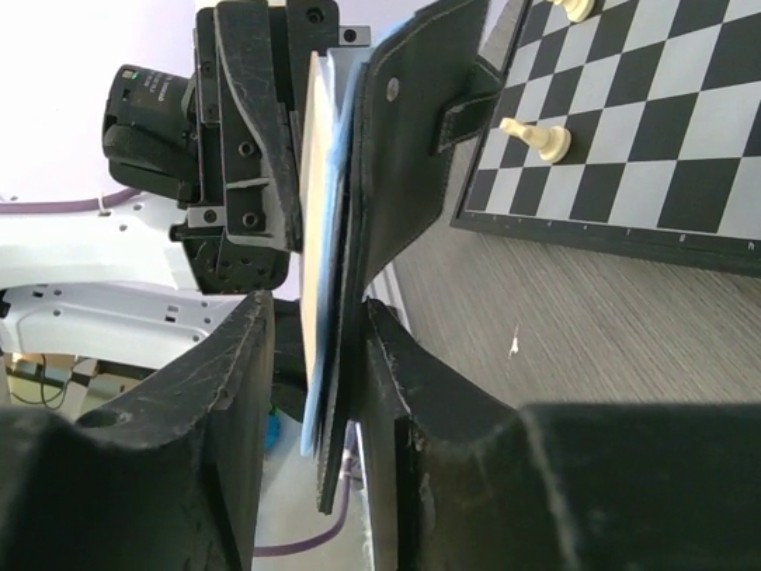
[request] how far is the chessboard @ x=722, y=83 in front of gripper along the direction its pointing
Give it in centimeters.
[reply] Something like 15.5 centimeters.
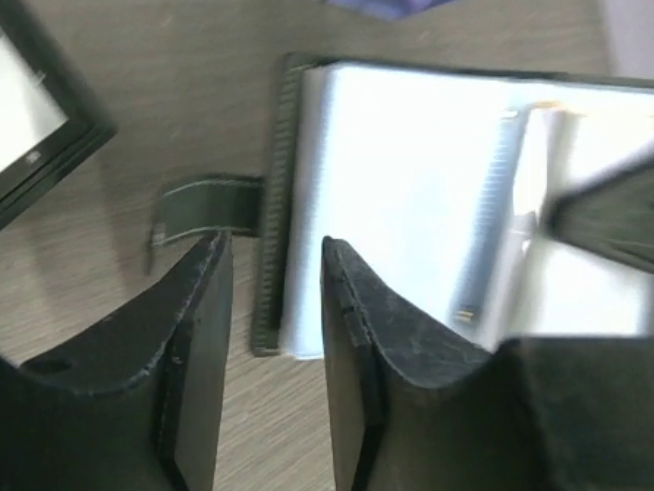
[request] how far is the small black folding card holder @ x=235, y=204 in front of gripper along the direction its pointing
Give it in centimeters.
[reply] Something like 4.4 centimeters.
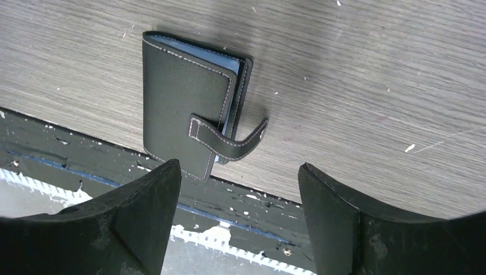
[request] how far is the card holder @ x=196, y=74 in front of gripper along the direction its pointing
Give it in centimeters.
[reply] Something like 5.4 centimeters.
